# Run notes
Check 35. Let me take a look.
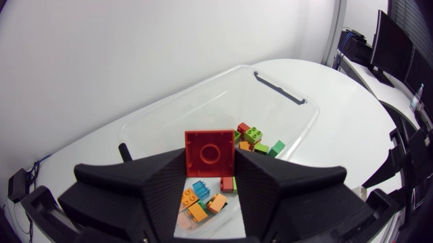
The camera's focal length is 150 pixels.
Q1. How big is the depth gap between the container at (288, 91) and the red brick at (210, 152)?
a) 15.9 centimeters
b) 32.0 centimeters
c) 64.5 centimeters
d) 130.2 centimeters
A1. a) 15.9 centimeters

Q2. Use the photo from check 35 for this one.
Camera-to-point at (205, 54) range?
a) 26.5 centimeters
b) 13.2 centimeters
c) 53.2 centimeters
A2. c) 53.2 centimeters

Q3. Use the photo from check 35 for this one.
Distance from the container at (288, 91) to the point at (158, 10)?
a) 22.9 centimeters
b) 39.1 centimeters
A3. b) 39.1 centimeters

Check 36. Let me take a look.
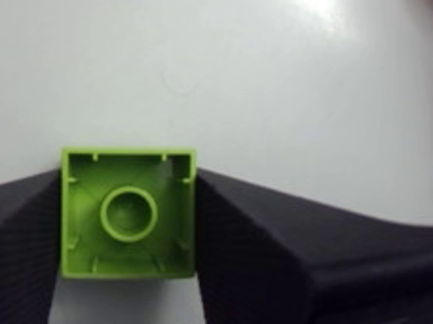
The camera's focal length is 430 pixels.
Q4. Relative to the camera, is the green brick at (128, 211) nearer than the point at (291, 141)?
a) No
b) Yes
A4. b) Yes

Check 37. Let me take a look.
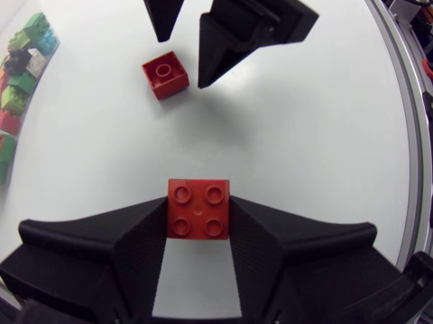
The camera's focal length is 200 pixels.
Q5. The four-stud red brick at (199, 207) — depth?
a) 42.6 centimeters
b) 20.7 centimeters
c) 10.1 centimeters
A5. c) 10.1 centimeters

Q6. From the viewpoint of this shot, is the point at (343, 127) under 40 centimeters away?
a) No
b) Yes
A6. b) Yes

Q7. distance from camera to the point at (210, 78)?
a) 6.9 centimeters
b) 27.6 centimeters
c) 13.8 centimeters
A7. c) 13.8 centimeters

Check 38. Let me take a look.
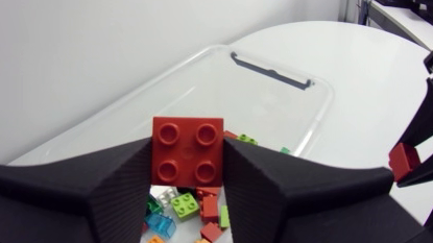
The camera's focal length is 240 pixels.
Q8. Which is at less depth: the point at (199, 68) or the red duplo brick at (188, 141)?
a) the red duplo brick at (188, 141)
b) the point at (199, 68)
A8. a) the red duplo brick at (188, 141)

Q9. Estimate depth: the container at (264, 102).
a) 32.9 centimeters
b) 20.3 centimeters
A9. a) 32.9 centimeters

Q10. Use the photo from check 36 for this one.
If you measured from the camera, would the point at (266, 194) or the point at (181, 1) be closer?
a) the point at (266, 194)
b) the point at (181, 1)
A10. a) the point at (266, 194)

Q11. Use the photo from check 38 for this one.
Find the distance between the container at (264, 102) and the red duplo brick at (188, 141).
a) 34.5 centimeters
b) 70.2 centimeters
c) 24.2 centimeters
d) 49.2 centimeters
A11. c) 24.2 centimeters

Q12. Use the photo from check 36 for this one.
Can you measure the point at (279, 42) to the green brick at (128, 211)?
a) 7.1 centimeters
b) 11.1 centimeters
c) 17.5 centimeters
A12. a) 7.1 centimeters

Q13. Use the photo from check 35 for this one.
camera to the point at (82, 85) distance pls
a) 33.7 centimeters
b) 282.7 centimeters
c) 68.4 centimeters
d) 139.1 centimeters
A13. a) 33.7 centimeters

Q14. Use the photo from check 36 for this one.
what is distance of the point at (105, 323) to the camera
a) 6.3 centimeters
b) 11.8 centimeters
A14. b) 11.8 centimeters

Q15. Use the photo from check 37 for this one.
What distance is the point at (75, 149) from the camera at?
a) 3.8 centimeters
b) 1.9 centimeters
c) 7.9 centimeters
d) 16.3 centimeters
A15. d) 16.3 centimeters

